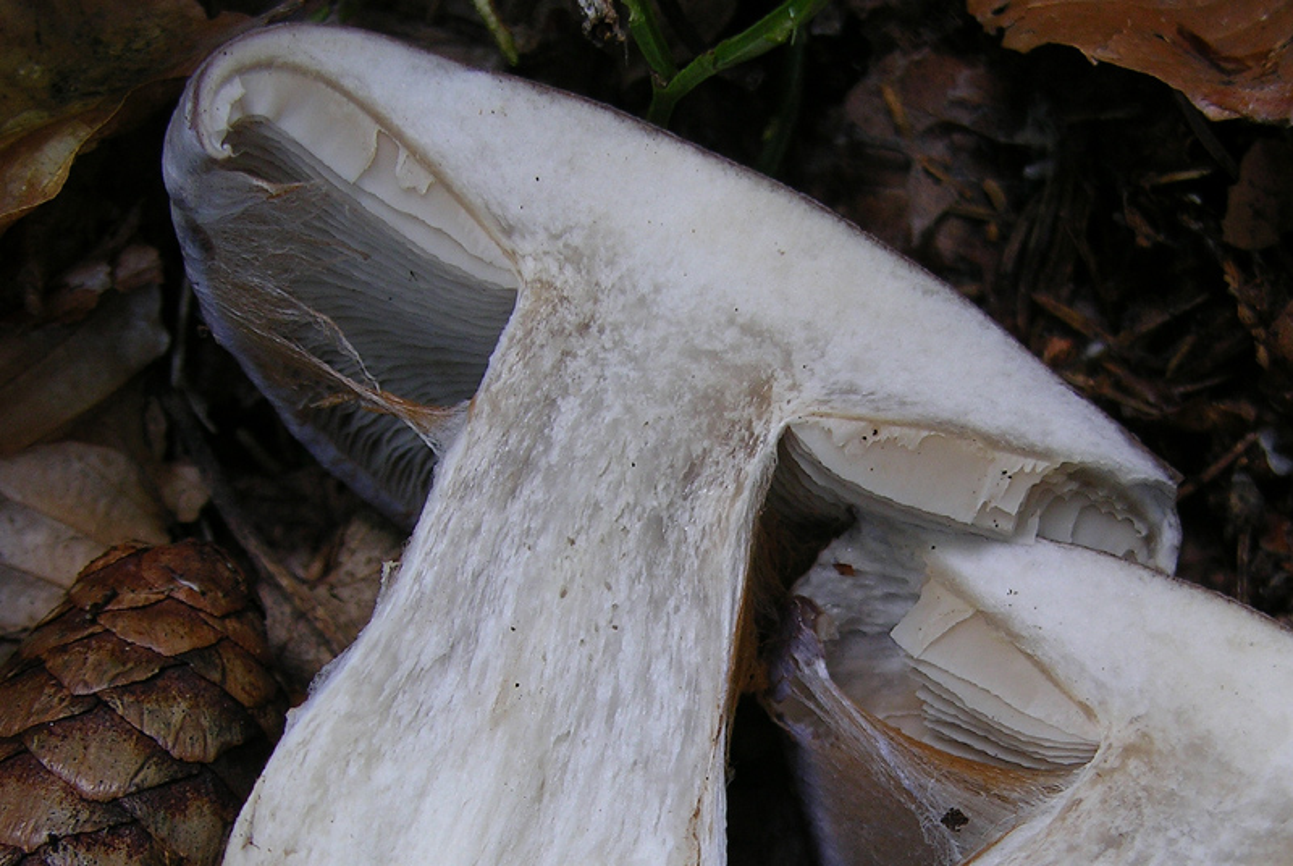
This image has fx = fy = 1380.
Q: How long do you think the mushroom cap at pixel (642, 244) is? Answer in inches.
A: 3.5 in.
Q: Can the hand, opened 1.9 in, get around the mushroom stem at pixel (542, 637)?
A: Yep.
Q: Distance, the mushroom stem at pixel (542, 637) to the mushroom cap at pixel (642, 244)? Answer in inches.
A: 1.3 in.
